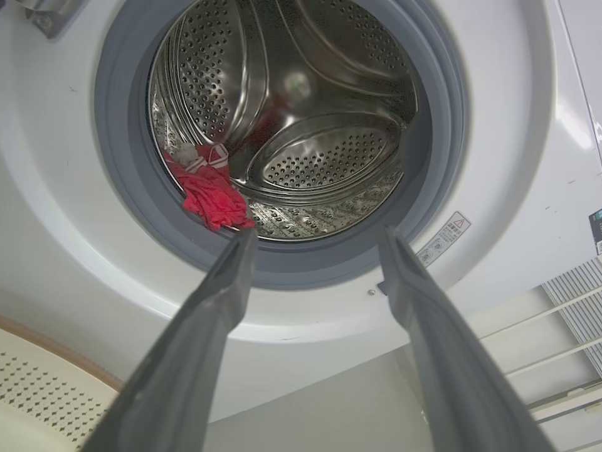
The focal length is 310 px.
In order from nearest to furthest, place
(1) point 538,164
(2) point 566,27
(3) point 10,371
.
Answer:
(2) point 566,27
(1) point 538,164
(3) point 10,371

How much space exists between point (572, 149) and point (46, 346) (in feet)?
1.924

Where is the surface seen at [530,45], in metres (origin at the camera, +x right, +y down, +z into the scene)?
(0.182, -0.143, 0.223)

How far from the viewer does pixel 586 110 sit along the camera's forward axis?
240mm

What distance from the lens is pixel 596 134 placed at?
0.251 metres

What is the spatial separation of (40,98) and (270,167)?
1.555 feet

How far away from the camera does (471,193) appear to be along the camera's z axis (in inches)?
12.06

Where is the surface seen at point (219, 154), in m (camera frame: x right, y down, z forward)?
(-0.167, -0.147, 0.642)

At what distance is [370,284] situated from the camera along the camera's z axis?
38.4 cm

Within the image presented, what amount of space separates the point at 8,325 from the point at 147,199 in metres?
0.211

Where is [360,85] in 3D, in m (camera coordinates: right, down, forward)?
(0.118, -0.280, 0.601)

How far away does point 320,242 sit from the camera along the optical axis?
16.66 inches

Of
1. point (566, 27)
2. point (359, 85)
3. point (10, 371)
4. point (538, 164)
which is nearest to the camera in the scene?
point (566, 27)

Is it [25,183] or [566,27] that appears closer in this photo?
[566,27]

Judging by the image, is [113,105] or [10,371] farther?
[10,371]

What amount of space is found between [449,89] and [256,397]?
505 millimetres

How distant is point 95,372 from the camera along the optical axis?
1.268 feet

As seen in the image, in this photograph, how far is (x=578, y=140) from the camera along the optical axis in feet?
0.832

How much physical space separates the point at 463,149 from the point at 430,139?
0.034 metres

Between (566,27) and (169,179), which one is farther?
(169,179)

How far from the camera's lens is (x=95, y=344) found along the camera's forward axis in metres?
0.436

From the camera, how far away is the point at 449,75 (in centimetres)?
24.2

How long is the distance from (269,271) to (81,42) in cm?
27.9
